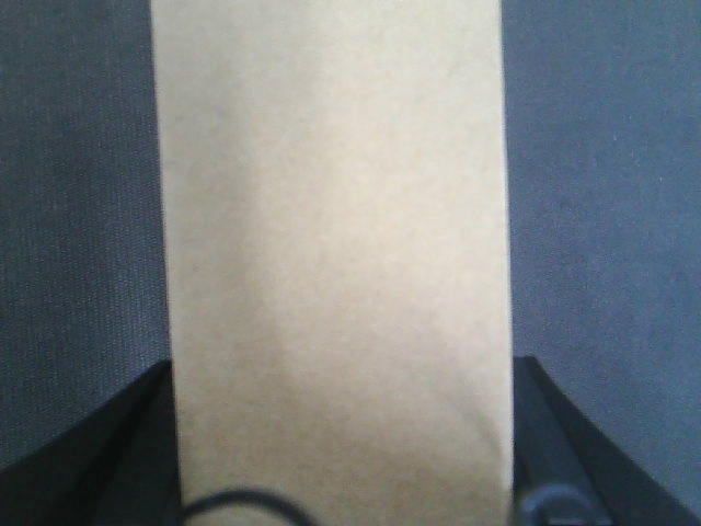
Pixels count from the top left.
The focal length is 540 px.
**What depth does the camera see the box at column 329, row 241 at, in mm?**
78

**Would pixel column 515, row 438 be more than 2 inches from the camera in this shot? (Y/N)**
Y

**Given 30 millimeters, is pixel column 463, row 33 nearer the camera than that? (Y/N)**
N

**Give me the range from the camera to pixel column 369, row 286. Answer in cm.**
7.8

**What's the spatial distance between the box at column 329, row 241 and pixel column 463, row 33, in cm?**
3.6

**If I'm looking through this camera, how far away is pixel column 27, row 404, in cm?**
22.1

